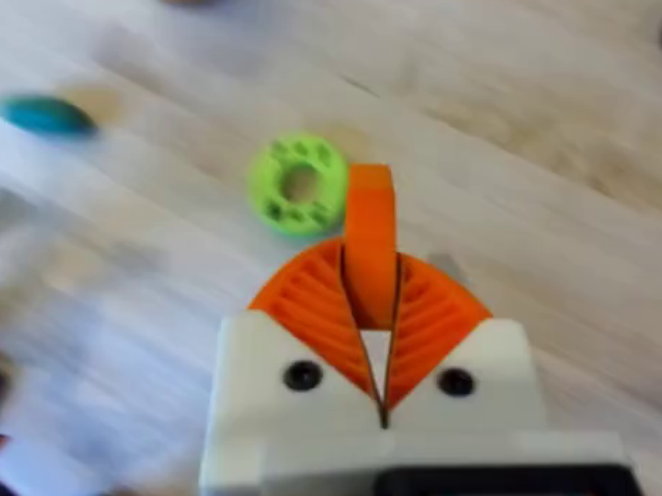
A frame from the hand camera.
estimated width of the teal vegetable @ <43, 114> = 3 centimetres.
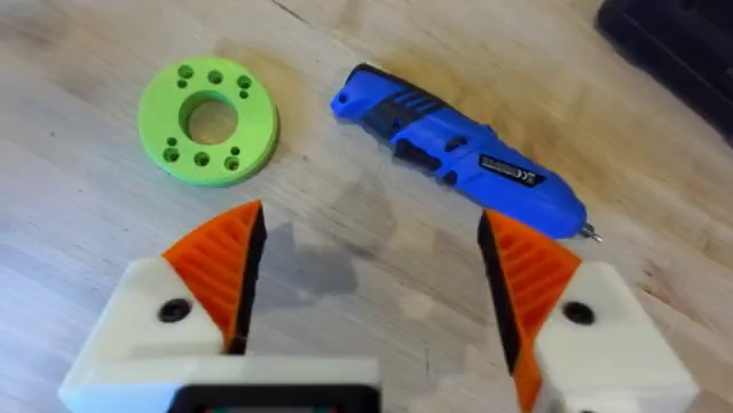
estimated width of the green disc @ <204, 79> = 9 centimetres.
